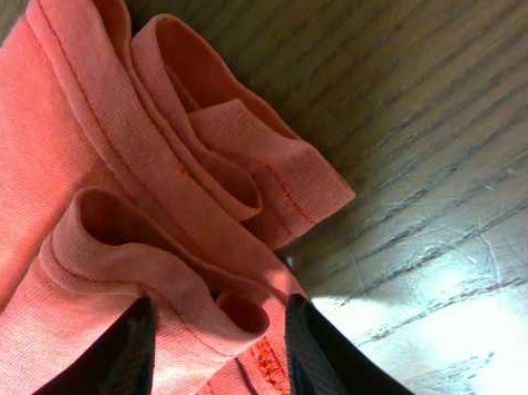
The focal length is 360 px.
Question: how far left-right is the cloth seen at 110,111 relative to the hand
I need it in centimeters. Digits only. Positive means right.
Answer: -2.2

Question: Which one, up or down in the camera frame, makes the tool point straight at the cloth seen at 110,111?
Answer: up

